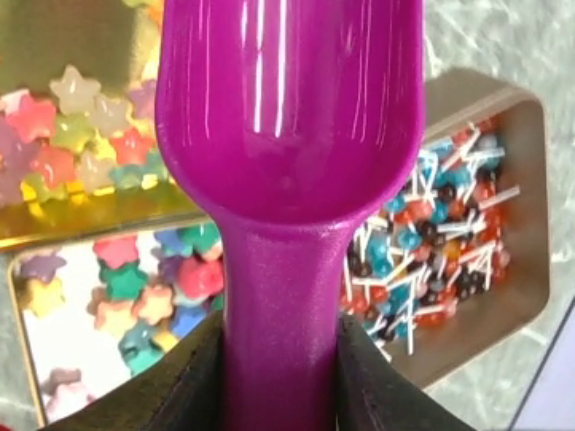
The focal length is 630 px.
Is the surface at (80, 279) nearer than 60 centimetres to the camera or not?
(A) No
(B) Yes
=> B
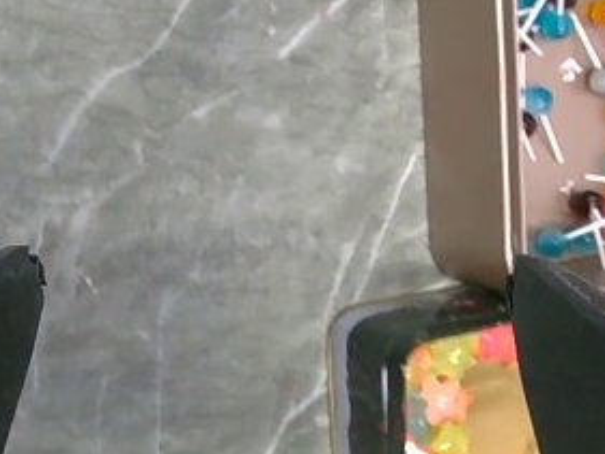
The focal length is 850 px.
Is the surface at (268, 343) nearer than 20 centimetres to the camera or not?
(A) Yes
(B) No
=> B
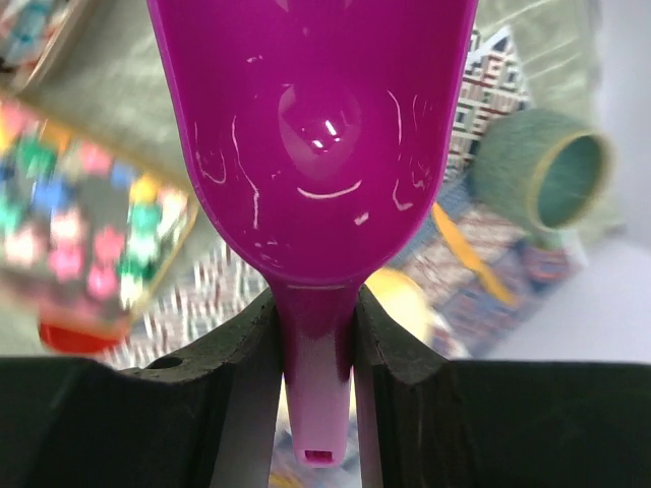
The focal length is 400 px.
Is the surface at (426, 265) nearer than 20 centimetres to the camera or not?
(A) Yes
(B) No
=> B
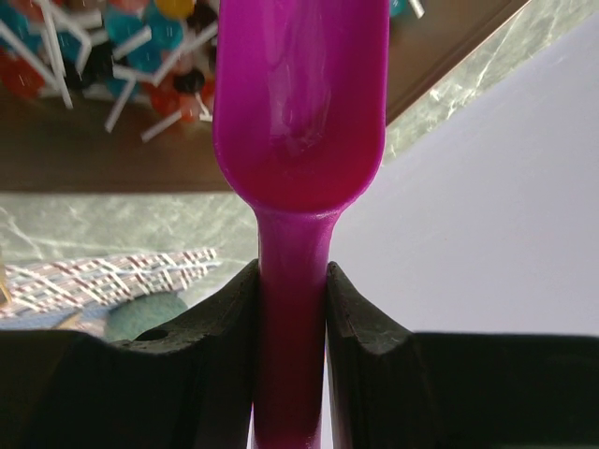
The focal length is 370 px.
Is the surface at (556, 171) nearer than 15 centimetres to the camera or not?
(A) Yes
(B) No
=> B
